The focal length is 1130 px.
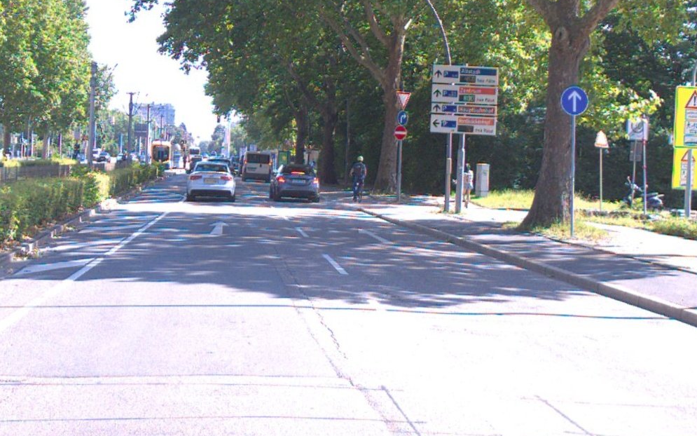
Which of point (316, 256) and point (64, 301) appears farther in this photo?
point (316, 256)

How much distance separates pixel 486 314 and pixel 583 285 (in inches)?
171

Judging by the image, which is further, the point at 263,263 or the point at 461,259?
the point at 461,259

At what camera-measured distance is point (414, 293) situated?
1536 centimetres

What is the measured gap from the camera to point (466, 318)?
13.0m

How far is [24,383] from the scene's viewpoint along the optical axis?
318 inches

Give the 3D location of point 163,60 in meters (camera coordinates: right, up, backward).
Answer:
(-8.81, 7.13, -53.16)

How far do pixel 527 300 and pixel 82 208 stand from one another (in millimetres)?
16773

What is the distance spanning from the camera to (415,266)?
65.0 ft

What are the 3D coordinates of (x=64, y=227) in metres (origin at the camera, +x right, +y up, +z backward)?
(-6.40, -0.21, -25.08)

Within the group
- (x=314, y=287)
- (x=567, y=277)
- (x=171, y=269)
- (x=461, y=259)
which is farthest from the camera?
(x=461, y=259)

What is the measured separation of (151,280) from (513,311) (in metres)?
4.81

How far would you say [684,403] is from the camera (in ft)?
28.5

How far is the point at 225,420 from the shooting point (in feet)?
23.1

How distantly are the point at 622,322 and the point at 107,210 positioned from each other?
75.5ft

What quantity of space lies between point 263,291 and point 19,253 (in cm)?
569

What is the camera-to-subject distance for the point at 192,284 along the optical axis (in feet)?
48.2

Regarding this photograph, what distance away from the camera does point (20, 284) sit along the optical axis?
47.6ft

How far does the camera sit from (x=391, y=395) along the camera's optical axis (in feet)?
26.7

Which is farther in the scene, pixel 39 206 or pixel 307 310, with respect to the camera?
pixel 39 206

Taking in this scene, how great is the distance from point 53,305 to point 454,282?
22.6 ft

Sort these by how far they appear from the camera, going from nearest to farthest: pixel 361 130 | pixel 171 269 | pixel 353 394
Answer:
pixel 353 394 < pixel 171 269 < pixel 361 130

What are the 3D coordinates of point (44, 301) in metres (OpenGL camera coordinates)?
(-3.44, -0.91, -12.62)
